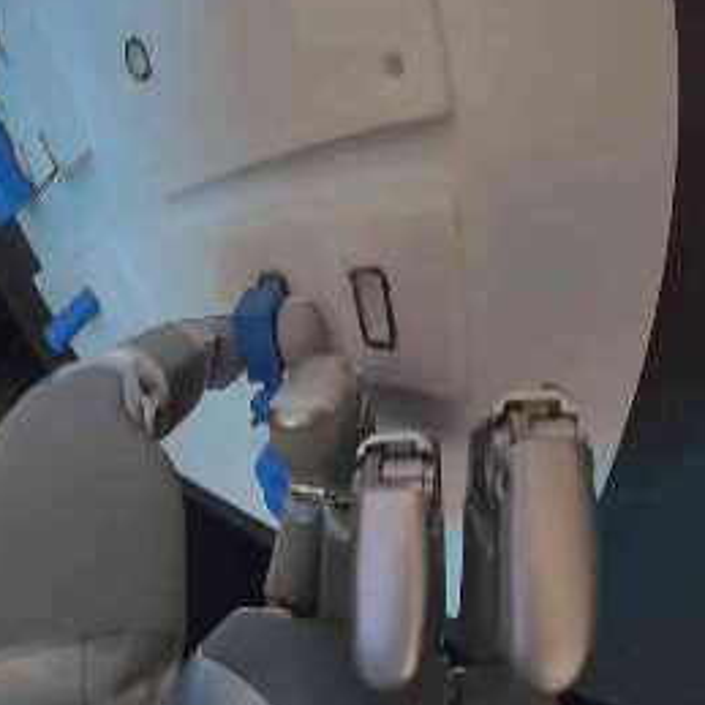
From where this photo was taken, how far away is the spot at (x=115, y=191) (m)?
0.147 meters
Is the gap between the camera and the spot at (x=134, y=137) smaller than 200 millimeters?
yes
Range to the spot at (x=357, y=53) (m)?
0.077 meters
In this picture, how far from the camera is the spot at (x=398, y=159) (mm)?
92 millimeters
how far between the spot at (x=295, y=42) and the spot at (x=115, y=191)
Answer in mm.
120 millimeters
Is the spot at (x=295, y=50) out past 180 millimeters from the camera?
no
